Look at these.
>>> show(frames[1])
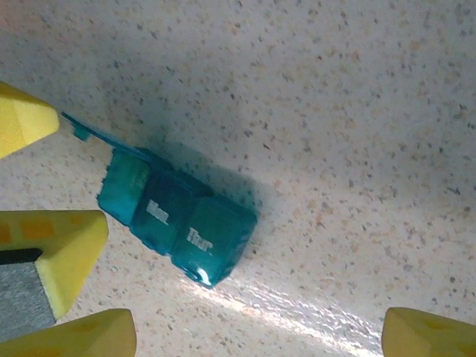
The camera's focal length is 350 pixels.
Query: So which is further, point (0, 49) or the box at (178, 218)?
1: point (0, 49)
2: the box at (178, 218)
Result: 1: point (0, 49)
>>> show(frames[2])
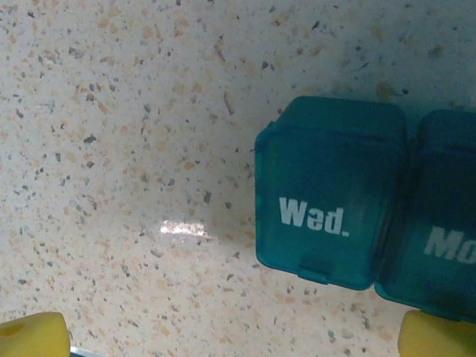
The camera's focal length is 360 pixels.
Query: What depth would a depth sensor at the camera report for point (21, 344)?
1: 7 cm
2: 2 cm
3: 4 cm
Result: 1: 7 cm
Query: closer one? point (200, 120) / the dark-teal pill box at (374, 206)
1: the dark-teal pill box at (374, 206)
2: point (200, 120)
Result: 1: the dark-teal pill box at (374, 206)
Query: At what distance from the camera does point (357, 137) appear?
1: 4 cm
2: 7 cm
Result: 2: 7 cm
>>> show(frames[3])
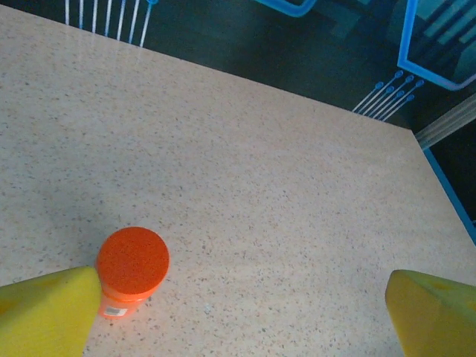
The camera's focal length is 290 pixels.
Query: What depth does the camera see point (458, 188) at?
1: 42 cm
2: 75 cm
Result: 2: 75 cm
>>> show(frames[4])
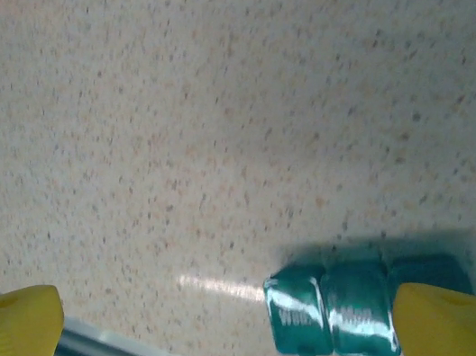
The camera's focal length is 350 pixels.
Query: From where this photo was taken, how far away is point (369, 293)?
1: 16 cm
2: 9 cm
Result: 1: 16 cm
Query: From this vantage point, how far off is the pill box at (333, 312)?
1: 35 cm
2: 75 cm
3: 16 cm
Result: 3: 16 cm
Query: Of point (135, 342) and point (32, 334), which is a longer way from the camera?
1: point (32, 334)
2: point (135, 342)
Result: 2: point (135, 342)
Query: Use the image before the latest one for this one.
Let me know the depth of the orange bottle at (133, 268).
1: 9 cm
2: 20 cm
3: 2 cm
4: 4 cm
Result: 2: 20 cm
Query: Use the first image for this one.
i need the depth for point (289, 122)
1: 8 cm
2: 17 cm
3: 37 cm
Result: 2: 17 cm
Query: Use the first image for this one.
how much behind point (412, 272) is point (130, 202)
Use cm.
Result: 4 cm.
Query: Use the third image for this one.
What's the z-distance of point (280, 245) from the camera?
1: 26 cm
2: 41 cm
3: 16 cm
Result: 2: 41 cm
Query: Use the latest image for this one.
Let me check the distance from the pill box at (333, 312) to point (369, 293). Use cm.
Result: 2 cm.
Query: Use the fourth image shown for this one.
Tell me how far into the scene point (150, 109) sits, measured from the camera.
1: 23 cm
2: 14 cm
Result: 1: 23 cm
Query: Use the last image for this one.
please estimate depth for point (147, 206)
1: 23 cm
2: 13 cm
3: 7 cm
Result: 1: 23 cm
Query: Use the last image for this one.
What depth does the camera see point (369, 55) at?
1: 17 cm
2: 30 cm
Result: 1: 17 cm
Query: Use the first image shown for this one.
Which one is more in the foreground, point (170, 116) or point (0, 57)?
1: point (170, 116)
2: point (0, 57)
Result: 1: point (170, 116)
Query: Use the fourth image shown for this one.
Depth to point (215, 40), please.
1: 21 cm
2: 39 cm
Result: 1: 21 cm
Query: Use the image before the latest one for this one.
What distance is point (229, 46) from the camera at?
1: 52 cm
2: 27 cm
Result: 1: 52 cm
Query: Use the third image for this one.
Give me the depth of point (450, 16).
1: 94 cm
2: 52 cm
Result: 2: 52 cm
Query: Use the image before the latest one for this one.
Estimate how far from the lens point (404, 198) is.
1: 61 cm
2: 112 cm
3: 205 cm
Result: 1: 61 cm
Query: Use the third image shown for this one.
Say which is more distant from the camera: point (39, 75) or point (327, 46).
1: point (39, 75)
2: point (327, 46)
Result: 2: point (327, 46)
